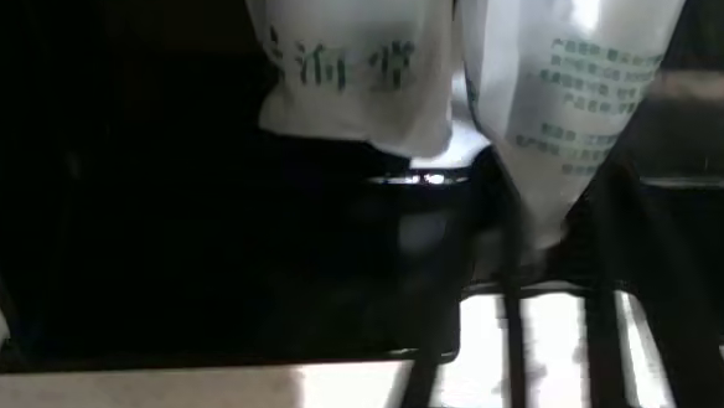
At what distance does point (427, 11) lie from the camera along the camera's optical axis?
12.3cm

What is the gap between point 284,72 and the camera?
13.6 centimetres

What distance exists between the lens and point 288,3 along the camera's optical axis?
0.123m

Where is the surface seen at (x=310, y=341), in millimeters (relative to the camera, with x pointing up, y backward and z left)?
(-26, -155, 9)

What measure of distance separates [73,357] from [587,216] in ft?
0.312

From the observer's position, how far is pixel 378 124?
14.0 cm

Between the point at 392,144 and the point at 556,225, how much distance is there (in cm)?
4.1

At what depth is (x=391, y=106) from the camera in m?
0.136

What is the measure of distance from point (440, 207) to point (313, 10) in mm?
65

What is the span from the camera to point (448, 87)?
14.0 centimetres

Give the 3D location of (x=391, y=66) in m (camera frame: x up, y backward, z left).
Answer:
(0.022, -0.130, -0.005)

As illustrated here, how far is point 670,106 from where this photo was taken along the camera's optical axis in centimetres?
16.6

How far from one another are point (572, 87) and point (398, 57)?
0.036 m

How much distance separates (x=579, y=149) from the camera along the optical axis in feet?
0.340

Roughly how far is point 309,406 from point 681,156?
14.8 centimetres

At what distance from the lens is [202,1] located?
15.0 centimetres

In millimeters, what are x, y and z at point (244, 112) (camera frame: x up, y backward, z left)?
(18, -167, 22)
